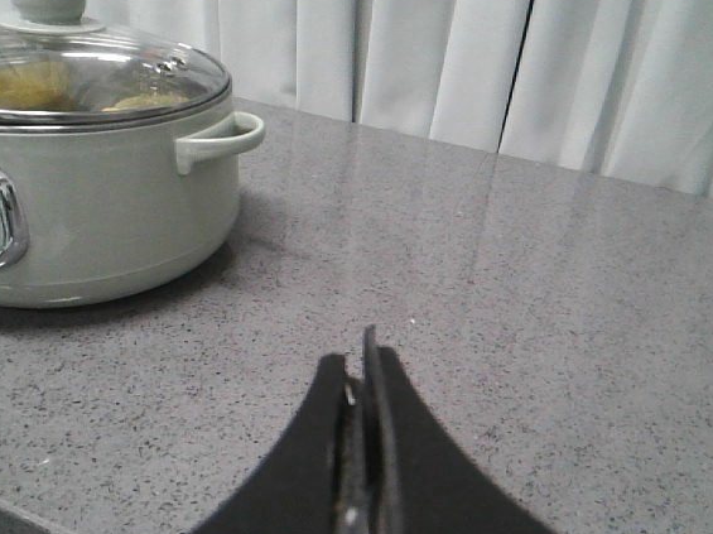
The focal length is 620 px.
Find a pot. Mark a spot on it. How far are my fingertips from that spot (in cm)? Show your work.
Where the fingertips would meet: at (364, 399), depth ≈ 11.7 cm
Pot: at (97, 136), depth ≈ 36.1 cm
Ahead = object depth - fingertip depth = 36.1 - 11.7 = 24.4 cm
Right of the fingertips ≈ -14.8 cm
Down from the fingertips ≈ -8.5 cm
Distance = √(ahead² + right² + down²) = √(24.4² + (-14.8)² + (-8.5)²) = 29.8 cm
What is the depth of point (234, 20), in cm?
84.7
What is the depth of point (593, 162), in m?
0.77
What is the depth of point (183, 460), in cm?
32.4
